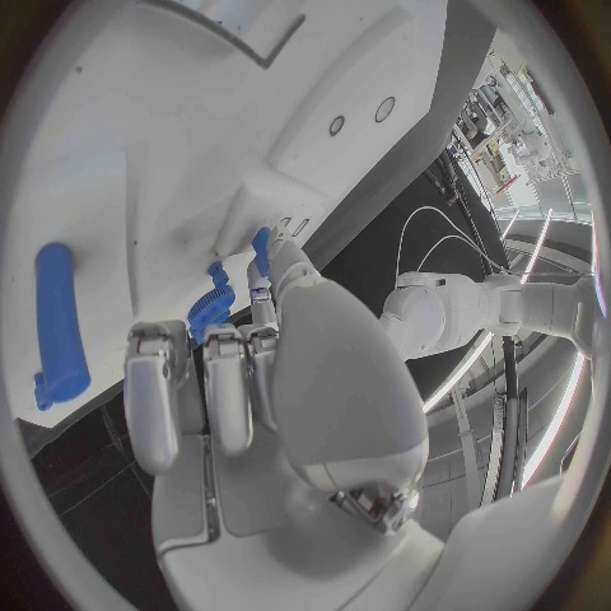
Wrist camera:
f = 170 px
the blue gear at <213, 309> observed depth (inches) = 6.9
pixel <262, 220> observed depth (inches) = 5.1
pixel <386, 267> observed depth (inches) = 31.4
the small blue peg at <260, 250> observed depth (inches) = 5.2
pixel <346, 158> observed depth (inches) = 5.1
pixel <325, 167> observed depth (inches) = 4.9
